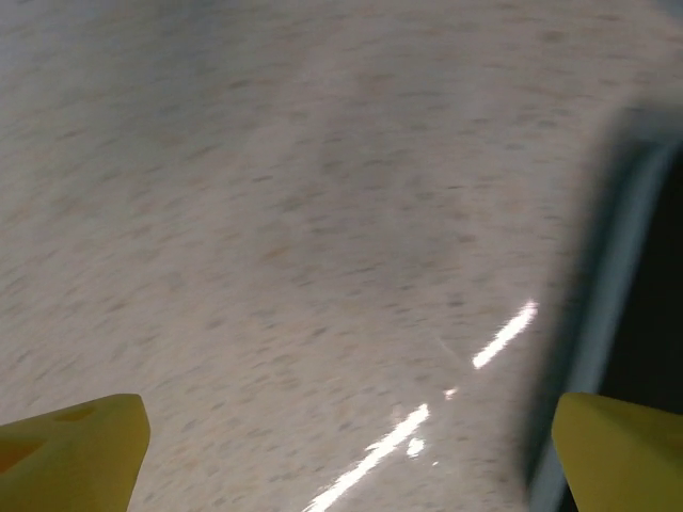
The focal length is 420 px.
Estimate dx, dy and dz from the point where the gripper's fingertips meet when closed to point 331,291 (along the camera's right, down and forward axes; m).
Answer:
(-0.006, -0.021, 0.082)

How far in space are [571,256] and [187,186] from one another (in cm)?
15.8

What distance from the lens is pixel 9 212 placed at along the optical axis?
17.5 cm

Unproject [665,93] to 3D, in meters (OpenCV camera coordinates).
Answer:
(0.121, -0.063, 0.155)

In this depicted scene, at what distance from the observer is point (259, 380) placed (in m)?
0.185

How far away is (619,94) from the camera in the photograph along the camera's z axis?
0.511 ft

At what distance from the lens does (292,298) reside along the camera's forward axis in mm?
177

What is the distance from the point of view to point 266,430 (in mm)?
189

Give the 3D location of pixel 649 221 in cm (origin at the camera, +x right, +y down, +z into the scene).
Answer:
(11.3, -1.4, 15.2)

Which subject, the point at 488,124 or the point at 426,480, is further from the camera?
the point at 426,480

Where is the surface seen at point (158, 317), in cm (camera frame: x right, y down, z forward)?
(-8.0, 2.5, 18.1)

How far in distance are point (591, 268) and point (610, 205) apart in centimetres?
2.6

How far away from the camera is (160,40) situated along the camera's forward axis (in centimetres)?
15.9

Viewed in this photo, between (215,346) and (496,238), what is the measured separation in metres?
0.127

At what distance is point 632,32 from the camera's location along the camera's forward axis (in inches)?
5.96

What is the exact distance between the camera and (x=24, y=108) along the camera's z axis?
0.546 ft

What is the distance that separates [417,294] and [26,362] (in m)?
0.179

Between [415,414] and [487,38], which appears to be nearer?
[487,38]

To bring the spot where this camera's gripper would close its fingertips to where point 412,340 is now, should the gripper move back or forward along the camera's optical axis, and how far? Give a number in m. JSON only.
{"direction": "forward", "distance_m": 0.085}

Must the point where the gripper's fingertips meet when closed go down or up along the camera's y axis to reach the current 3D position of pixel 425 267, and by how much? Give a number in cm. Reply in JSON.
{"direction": "up", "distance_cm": 3.2}

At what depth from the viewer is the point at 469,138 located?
6.34 inches

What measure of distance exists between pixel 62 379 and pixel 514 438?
0.206 metres

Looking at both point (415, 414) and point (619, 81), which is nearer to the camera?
point (619, 81)

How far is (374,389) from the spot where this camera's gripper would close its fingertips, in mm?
93

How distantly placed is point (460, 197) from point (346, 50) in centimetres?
7.1
